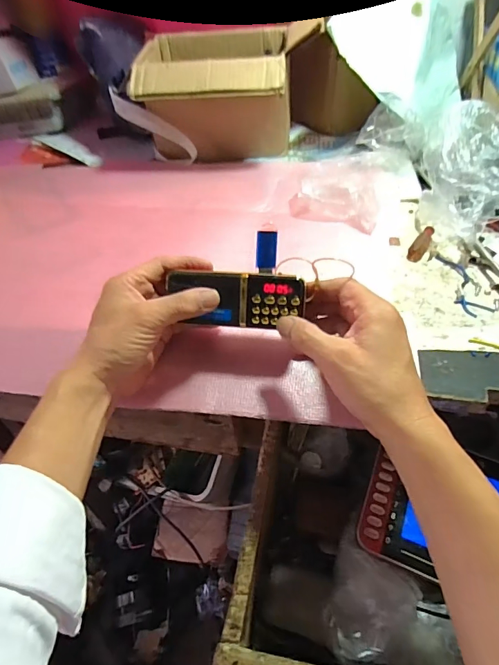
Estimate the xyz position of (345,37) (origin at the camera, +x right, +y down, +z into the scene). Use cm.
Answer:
(12.5, -38.3, 54.1)

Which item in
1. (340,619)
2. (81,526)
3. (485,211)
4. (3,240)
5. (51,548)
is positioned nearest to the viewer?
(51,548)

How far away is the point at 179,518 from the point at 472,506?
0.767 meters

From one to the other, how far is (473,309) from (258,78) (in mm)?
392

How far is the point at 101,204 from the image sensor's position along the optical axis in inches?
23.70

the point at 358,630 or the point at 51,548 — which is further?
the point at 358,630

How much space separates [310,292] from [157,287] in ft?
0.455

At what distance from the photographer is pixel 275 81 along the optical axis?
537 millimetres

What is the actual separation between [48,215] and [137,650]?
88.7cm

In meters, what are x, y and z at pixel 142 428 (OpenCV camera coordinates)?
(-0.139, 0.124, 0.538)

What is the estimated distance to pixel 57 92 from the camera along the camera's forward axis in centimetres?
73.6

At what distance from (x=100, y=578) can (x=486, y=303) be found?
0.972 m

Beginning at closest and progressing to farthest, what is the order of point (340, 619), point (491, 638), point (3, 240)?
point (491, 638)
point (340, 619)
point (3, 240)

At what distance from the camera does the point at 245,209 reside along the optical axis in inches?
22.64

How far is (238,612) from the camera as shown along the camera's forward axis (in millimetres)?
330

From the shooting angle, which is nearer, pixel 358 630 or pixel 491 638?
pixel 491 638

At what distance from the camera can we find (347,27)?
0.541m

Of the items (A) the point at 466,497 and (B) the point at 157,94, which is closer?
(A) the point at 466,497

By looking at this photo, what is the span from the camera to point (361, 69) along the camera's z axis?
0.554m

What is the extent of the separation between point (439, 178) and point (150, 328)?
399mm

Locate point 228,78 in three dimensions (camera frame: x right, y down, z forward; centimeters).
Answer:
(-2.8, -33.2, 54.5)

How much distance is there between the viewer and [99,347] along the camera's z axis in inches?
12.89

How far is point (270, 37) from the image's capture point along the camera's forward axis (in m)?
0.625
